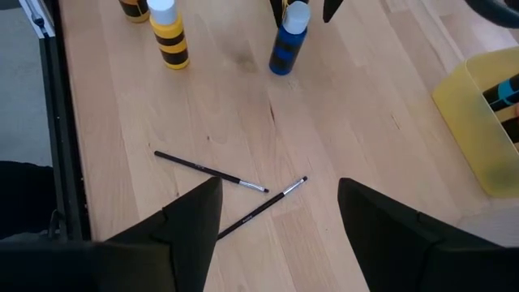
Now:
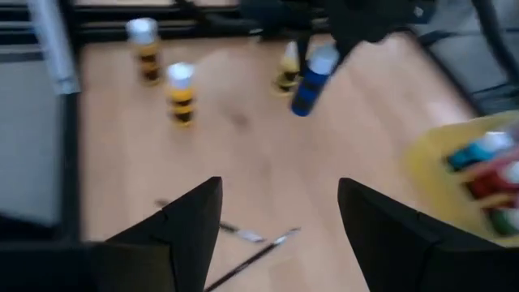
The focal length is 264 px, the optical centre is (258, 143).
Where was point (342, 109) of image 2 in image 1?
[363, 38]
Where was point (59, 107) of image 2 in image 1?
[39, 54]
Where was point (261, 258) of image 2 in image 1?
[268, 208]
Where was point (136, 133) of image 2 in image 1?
[127, 79]
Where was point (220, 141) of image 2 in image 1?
[221, 84]
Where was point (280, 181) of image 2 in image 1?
[288, 126]
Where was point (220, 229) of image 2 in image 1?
[224, 180]
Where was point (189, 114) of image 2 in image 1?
[182, 54]
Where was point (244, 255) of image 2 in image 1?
[250, 206]
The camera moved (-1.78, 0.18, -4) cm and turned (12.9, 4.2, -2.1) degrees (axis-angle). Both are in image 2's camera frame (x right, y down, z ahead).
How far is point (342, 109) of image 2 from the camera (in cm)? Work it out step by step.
Same point in image 1: (363, 38)
Lens distortion: small
With the camera's turn undone = (363, 38) rotated by (-12.9, -4.2, 2.1) degrees = (338, 107)
Disparity in x = 338 − 342 = -4 px, too small to triangulate
Depth ≈ 48.2 cm
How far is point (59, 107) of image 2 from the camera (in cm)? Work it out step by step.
Same point in image 1: (39, 54)
Lens distortion: small
With the camera's turn undone = (39, 54) rotated by (-12.9, -4.2, 2.1) degrees = (20, 105)
Disparity in x = 20 − 59 = -39 px
Pixels from centre = 20 − 258 = -238 px
Depth = (focal length × move right − pixels from centre × move ahead) ÷ disparity = (264 × (-1.78) − (-238) × (-4)) ÷ (-39) = (-469.92 − 952) ÷ (-39) = -1421.92 ÷ (-39) = 36.5 cm
